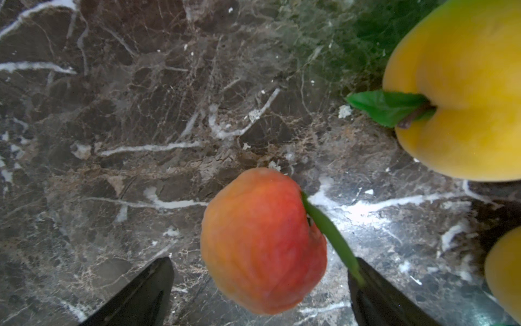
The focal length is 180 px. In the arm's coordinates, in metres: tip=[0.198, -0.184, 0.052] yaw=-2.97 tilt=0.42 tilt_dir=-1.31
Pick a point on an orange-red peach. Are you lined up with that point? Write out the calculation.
Orange-red peach: pixel (262, 240)
Spot straight below the gripper: (258, 265)
Gap right in the image: about 0.003 m
Gap up in the image: about 0.022 m
Image right, in the arm's axes = (cos(yaw), sin(yaw)) = (cos(-2.97), sin(-2.97)) = (-0.985, -0.171)
Image up, in the arm's axes = (-sin(yaw), cos(yaw)) = (0.171, -0.985)
Move = gap right * image right + gap up * image up = 0.003 * (-0.985, -0.171) + 0.022 * (0.171, -0.985) = (0.001, -0.022) m
Target = tip + move = (0.198, -0.184) + (0.001, -0.022) = (0.199, -0.206) m
Length of the move = sqrt(0.001^2 + (-0.022)^2) = 0.022 m
Lined up (within 0.02 m)? 0.022 >= 0.02, so no
